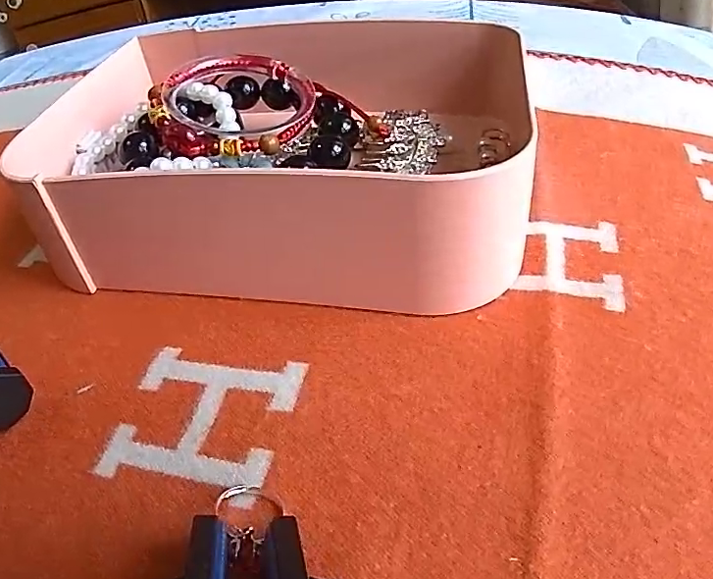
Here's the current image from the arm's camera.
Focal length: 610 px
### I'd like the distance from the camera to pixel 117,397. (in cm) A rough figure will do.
It's 16 cm away.

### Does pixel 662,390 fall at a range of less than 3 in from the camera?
nope

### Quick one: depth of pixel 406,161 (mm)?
The depth is 205 mm.

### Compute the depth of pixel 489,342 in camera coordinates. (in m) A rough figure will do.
I'd estimate 0.16 m.

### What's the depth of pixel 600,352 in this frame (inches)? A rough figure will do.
Somewhere near 6 in.

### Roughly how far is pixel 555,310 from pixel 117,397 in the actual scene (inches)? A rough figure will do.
My estimate is 5 in.

